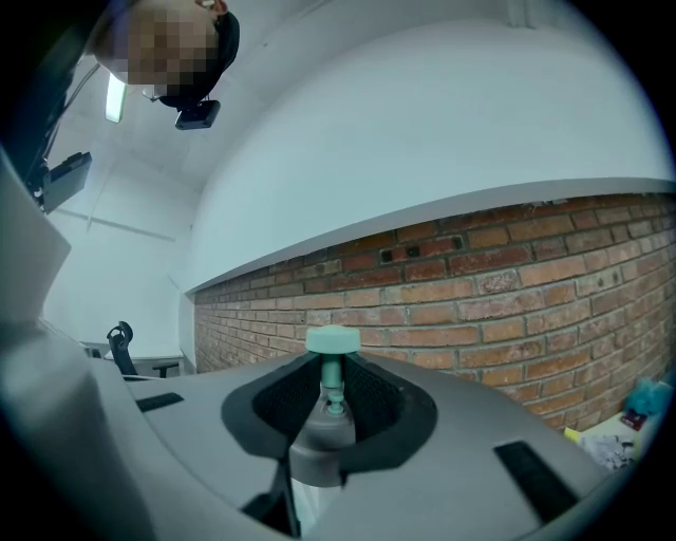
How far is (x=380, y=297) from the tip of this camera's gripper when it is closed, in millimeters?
365

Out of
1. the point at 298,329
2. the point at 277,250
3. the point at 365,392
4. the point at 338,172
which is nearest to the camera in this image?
the point at 365,392

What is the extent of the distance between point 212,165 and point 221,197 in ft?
4.17

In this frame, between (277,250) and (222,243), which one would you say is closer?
(277,250)

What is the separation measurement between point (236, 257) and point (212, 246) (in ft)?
1.59

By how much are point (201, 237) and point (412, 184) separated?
69.12 inches

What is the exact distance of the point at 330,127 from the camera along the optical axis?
474mm

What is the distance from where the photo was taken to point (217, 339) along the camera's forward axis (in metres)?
1.06

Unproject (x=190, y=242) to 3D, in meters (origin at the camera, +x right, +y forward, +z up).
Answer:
(-1.891, 1.656, 0.428)

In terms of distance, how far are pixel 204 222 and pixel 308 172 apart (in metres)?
1.48

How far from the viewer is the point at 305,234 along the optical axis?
442 mm

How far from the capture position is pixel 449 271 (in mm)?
353

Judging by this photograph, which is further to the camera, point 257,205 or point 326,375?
point 257,205

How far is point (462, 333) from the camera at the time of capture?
31.3cm

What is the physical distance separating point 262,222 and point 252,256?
5.54 inches

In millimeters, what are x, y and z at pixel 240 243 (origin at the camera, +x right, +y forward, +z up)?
(-441, 678, 147)

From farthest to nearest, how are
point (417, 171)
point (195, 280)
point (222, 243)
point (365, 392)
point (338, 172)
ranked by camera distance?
point (195, 280) → point (222, 243) → point (338, 172) → point (417, 171) → point (365, 392)

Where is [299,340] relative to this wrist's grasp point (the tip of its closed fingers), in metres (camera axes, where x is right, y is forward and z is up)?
(-0.128, 0.478, -0.203)

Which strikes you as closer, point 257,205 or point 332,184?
point 332,184

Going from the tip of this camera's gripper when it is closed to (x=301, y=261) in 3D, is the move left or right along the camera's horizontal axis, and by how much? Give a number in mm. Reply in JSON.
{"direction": "left", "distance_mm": 126}

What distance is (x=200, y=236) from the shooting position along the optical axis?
130.2 cm

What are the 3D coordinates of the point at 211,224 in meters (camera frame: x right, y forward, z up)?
(-1.002, 1.084, 0.413)

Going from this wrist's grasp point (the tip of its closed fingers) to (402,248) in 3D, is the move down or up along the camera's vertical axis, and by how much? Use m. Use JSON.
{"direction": "up", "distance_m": 0.127}

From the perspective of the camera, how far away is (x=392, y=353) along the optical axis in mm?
398

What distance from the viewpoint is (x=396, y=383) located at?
0.217ft

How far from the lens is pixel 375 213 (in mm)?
334

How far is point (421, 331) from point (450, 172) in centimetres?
37.5
